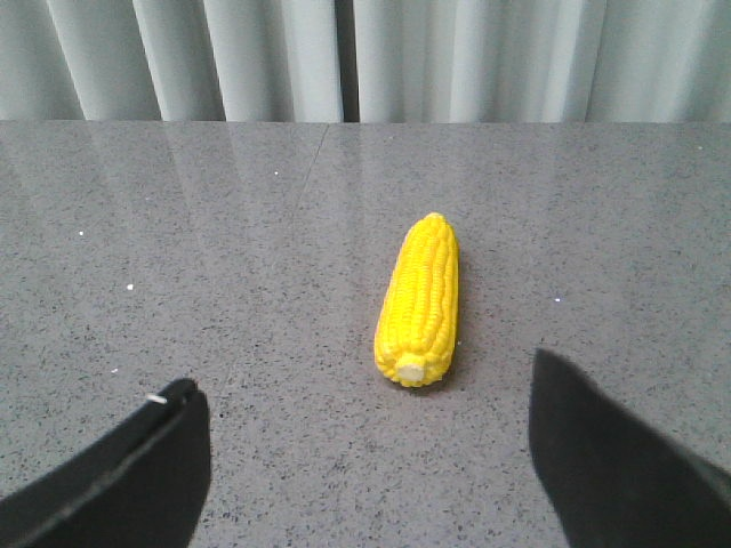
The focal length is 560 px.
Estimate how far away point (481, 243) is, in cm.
49.0
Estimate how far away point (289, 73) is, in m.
0.71
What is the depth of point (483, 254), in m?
0.48
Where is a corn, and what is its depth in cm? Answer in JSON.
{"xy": [417, 322], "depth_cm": 34.4}
